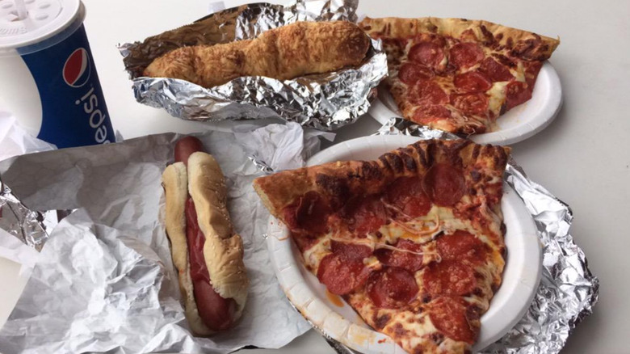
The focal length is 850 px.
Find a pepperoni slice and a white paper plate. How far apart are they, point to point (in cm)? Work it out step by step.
Pepperoni slice: at (449, 278), depth ≈ 73.6 cm
White paper plate: at (351, 322), depth ≈ 70.3 cm
Offset in the image plane ≈ 9.2 cm
Depth offset = 73.6 − 70.3 = 3.3 cm
Distance = √(offset in the image plane² + depth offset²) = √(9.2² + 3.3²) = 9.8 cm
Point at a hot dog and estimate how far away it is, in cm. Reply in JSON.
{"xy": [203, 240], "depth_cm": 75.9}
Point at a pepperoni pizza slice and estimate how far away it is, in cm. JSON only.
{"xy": [458, 69], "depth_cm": 96.2}
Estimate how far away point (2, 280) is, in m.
0.75
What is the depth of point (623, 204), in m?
0.84
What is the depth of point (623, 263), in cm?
78.7
